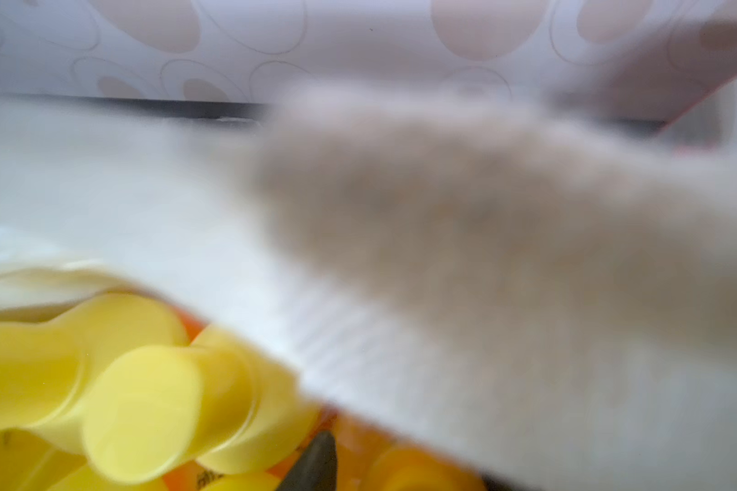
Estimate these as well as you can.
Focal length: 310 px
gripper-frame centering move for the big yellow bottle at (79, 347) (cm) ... 10.3 left; 2.5 up
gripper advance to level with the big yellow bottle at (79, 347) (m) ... 0.012
